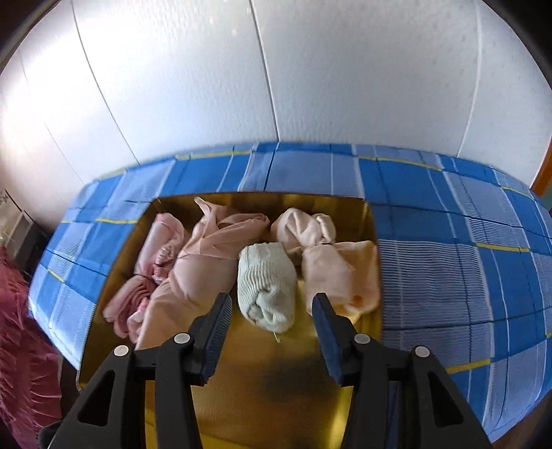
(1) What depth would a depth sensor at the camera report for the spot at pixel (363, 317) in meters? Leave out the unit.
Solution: 0.194
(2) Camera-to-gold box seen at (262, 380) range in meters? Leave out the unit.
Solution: 0.197
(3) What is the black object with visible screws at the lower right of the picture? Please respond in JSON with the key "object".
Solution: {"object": "gripper finger"}
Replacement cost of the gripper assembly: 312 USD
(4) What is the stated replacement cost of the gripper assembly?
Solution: 312 USD
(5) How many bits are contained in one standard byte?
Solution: Eight bits
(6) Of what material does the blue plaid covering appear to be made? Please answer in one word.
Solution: Fabric
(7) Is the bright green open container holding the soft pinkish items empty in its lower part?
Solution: The container is brown, not green.
